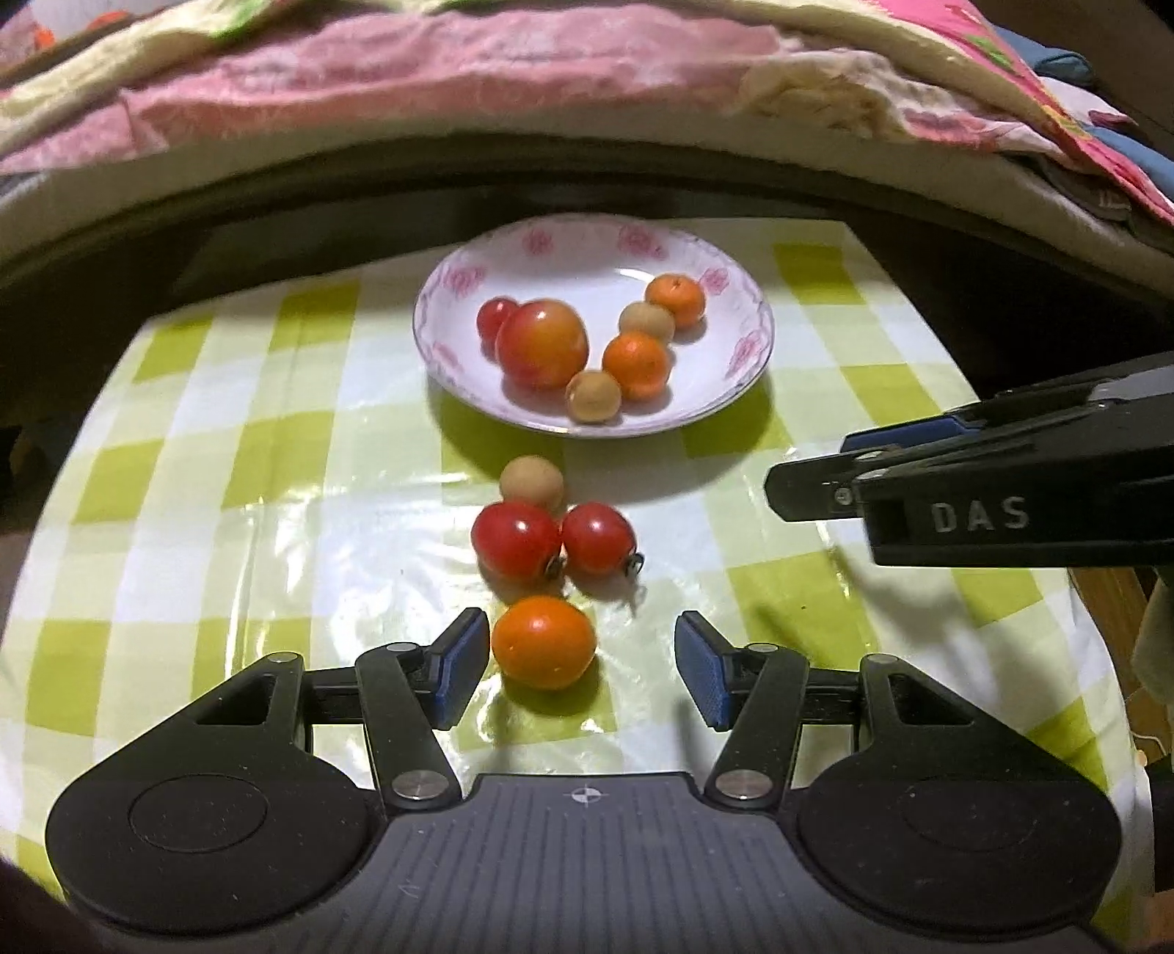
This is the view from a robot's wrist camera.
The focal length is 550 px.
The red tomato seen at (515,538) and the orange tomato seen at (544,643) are 42mm apart.
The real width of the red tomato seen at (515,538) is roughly 33mm.
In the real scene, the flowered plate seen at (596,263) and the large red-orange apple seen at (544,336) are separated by 111mm, point to point.
